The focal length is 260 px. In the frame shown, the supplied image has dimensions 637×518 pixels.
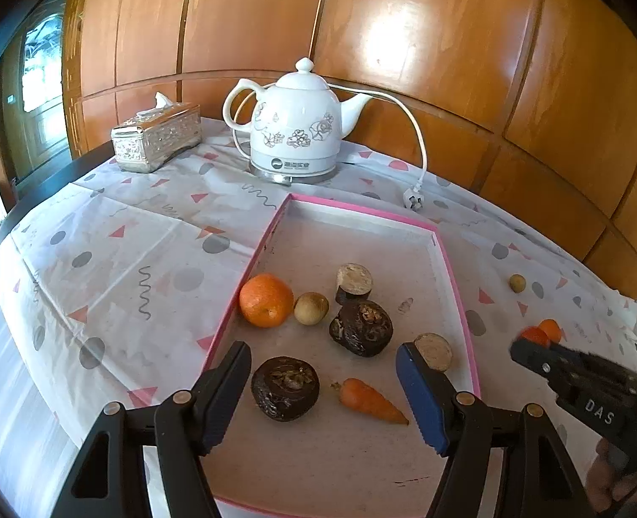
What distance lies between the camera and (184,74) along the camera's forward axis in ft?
1.595

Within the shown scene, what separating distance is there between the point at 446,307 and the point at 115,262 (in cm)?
35.4

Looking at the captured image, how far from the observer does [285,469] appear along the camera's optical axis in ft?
0.390

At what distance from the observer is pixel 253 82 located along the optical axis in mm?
328

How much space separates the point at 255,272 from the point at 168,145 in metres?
0.376

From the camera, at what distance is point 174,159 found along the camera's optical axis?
42.4cm

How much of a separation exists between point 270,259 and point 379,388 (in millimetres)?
155

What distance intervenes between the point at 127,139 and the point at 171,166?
4.34 inches

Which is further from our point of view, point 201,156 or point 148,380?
point 201,156

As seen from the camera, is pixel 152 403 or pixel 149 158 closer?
pixel 152 403

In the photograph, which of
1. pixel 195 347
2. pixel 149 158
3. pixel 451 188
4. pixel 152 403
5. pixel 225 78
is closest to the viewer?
pixel 152 403

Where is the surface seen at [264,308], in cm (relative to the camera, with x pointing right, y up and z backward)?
(-3.8, -3.4, -17.6)

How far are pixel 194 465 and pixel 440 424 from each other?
7.0 centimetres

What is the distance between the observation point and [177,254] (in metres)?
0.246

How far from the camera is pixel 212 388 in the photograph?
2.92 inches

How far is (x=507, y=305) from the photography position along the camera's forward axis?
265mm

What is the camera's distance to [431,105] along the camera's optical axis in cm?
39.0

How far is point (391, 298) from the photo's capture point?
238mm

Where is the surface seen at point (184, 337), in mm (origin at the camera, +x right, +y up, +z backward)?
(-107, -61, -179)

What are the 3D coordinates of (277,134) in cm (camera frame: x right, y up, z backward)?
(-5.9, 17.9, -33.8)

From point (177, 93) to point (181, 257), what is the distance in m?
0.588

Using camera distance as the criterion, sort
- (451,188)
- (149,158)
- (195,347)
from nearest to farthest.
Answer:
(195,347), (149,158), (451,188)

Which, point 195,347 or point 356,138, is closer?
point 195,347
